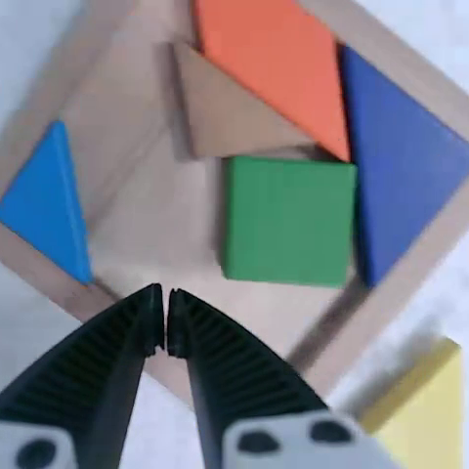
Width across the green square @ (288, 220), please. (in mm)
My estimate is 37 mm.
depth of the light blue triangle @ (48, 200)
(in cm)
Somewhere near 13.0 cm.
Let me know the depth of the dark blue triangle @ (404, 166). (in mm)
The camera is 123 mm from the dark blue triangle @ (404, 166).
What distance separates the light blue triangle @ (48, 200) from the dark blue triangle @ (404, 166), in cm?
I'd say 10.2 cm.
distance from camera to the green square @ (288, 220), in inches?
I'd estimate 5.0 in.
